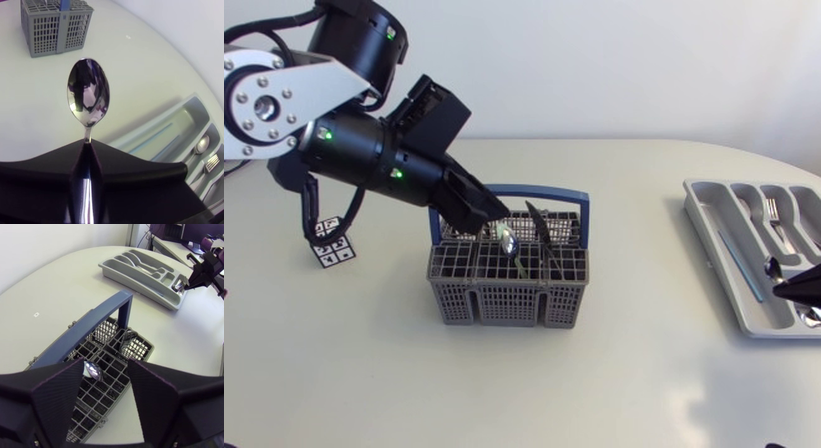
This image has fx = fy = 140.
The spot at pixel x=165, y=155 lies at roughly 10.6in from the camera.
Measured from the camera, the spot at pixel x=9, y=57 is 10.1in away.
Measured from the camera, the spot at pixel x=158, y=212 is 1.3in away.
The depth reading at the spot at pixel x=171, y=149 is 11.1in.
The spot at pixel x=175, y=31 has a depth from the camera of 22.3in.
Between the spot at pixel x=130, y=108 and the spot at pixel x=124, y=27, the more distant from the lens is the spot at pixel x=124, y=27.
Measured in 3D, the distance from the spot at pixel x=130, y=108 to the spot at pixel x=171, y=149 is 5.1in.
